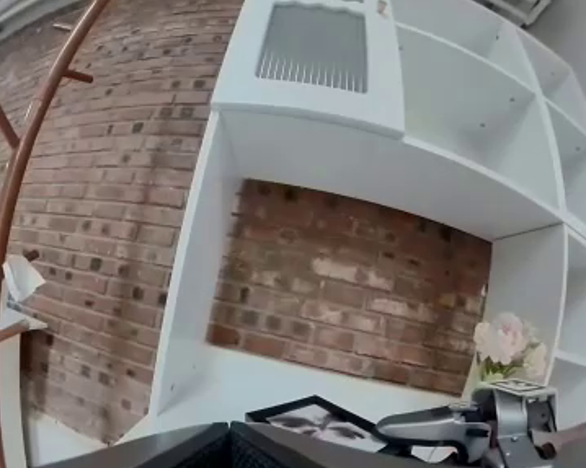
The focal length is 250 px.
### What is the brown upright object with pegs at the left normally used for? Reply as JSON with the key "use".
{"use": "hanging coats and other clothing"}

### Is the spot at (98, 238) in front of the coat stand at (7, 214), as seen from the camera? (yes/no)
No

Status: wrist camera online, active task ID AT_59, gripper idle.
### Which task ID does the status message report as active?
The active task ID is AT_59.

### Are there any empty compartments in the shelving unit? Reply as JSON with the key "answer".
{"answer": "yes"}

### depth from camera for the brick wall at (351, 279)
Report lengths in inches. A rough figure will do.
26 inches

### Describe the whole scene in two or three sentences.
A white shelving unit with mostly empty compartments stands against a reddish-brown brick surface. Pale flowers and a black-edged picture are in the lower part of the unit, and a brown stand with pegs is at the left. Parts of a dark gripper and a grey mechanical device show along the bottom.

